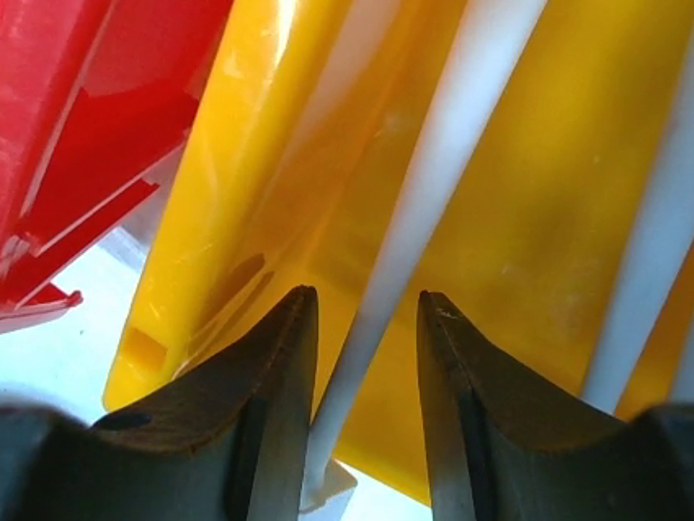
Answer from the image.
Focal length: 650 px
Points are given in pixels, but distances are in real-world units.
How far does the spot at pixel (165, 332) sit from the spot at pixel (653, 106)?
10.4 cm
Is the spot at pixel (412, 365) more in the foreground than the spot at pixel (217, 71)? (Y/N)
N
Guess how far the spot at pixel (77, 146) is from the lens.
11.0 cm
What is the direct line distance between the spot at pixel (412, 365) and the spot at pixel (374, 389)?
1.3 cm
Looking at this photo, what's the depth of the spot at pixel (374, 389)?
14.9 cm
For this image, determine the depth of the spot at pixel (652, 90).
12.6 cm
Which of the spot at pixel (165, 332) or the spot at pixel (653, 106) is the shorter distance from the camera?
The spot at pixel (165, 332)
